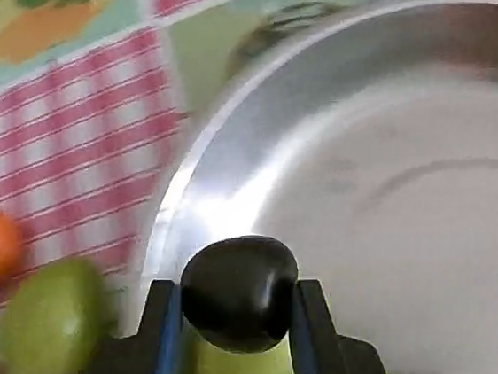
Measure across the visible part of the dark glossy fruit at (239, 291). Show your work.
True size: about 2.7 cm
Edge pixels: (239, 237), (239, 353)
Apparent size = 353 - 237 = 116 px
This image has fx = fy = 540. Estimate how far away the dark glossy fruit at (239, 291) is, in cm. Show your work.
Depth = focal length * true size / apparent size = 540 * 2.7 / 116 = 12.6 cm
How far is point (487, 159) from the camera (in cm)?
19.9
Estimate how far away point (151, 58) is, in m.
0.265
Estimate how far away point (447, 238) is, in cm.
19.2
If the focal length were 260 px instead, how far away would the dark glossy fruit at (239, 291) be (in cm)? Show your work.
Depth = focal length * true size / apparent size = 260 * 2.7 / 116 = 6.1 cm
